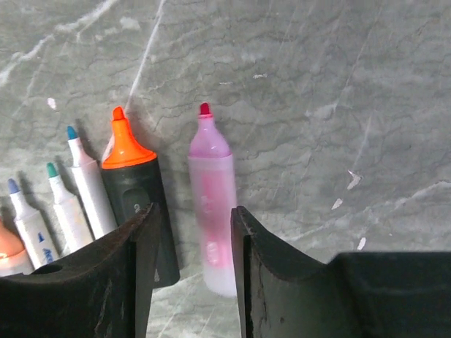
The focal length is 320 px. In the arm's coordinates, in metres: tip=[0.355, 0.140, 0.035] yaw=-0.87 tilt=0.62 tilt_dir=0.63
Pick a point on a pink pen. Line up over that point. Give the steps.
Pink pen: at (212, 171)
Where the gripper would land: (195, 202)
Gap right in the image ≈ 0.008 m
Gap up in the image ≈ 0.017 m
Image right, in the arm's axes = (cos(yaw), sin(yaw)) = (cos(-0.87), sin(-0.87)) = (0.645, -0.764)
Image up, in the arm's axes = (-sin(yaw), cos(yaw)) = (0.764, 0.645)
Move = gap right * image right + gap up * image up = 0.008 * (0.645, -0.764) + 0.017 * (0.764, 0.645) = (0.018, 0.005) m
Target = tip + move = (0.355, 0.140) + (0.018, 0.005) = (0.373, 0.145) m
Distance to move = sqrt(0.018^2 + 0.005^2) = 0.019 m
Lined up to begin with (within 0.02 m)? 0.019 < 0.02, so yes
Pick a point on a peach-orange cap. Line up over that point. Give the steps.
Peach-orange cap: at (1, 246)
Where the gripper would land: (195, 202)
Gap right in the image ≈ -0.101 m
Gap up in the image ≈ -0.022 m
Image right, in the arm's axes = (cos(yaw), sin(yaw)) = (cos(-0.87), sin(-0.87)) = (0.645, -0.764)
Image up, in the arm's axes = (-sin(yaw), cos(yaw)) = (0.764, 0.645)
Move = gap right * image right + gap up * image up = -0.101 * (0.645, -0.764) + (-0.022) * (0.764, 0.645) = (-0.082, 0.063) m
Target = tip + move = (0.355, 0.140) + (-0.082, 0.063) = (0.273, 0.203) m
Distance to move = sqrt((-0.082)^2 + 0.063^2) = 0.103 m
Lined up to begin with (within 0.02 m)? 0.103 >= 0.02, so no
